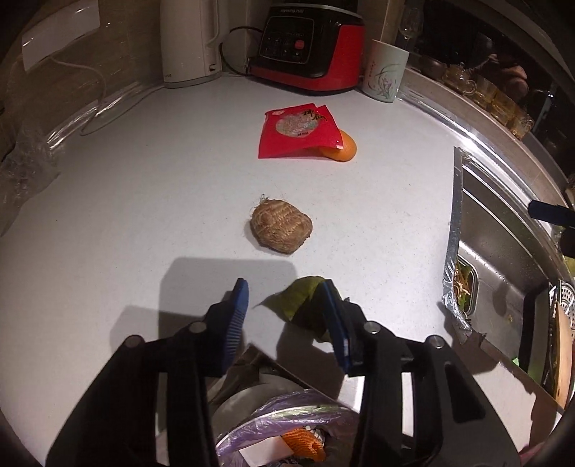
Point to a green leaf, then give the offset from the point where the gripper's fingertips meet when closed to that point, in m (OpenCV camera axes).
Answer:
(300, 300), offset (0.010, 0.003, -0.009)

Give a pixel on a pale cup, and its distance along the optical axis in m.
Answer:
[385, 72], 0.327 m

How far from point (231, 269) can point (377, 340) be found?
4.38 inches

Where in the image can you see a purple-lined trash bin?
(288, 428)

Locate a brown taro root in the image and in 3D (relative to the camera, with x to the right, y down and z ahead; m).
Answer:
(281, 228), at (-0.001, -0.004, 0.145)

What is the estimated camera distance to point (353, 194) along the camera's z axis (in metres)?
0.206

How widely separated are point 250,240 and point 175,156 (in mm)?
150

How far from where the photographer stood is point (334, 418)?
0.099 m

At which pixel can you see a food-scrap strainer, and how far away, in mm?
[464,287], 153 mm

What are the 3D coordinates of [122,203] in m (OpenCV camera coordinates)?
(-0.166, -0.032, 0.182)

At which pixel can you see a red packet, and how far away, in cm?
[299, 131], 23.4 cm

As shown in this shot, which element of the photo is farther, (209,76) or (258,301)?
(209,76)

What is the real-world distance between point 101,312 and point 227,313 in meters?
0.126

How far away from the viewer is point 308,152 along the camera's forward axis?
0.230 m

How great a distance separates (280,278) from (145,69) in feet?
2.003

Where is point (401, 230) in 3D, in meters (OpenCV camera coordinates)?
(0.111, -0.004, 0.185)

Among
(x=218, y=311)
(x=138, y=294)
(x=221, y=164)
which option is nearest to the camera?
(x=218, y=311)

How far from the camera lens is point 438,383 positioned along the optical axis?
1.70 inches

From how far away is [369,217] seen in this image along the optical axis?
0.624ft

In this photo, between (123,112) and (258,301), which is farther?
(123,112)

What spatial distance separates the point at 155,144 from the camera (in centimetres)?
24.1

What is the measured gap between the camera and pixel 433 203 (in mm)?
212

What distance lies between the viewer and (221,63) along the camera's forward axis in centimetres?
39.1
